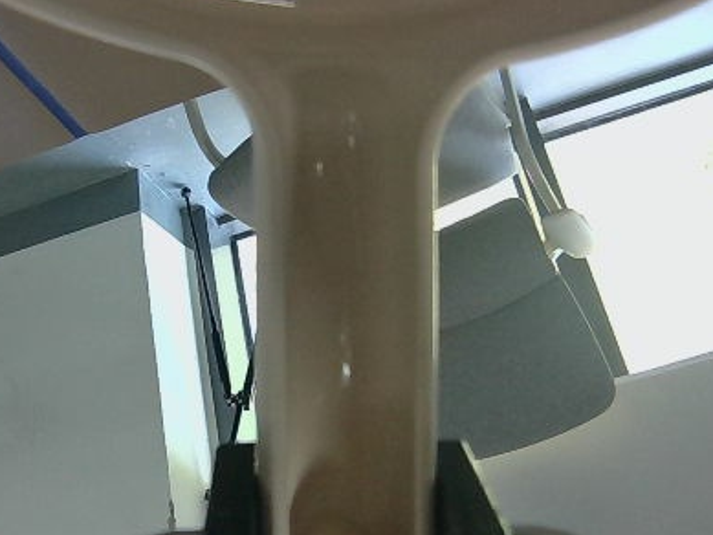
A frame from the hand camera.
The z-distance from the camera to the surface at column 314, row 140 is 15 centimetres.
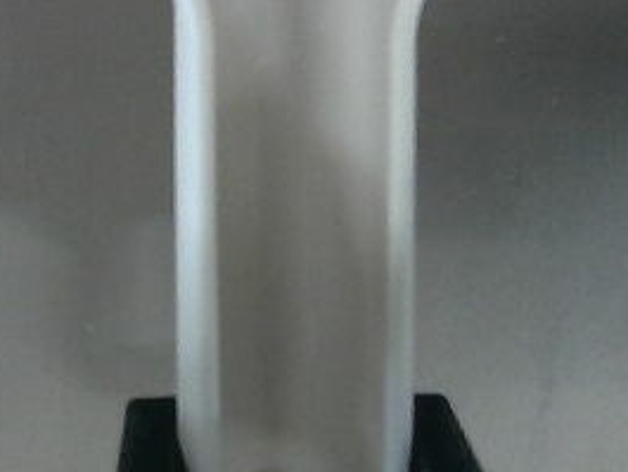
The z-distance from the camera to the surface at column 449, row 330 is 24 centimetres.
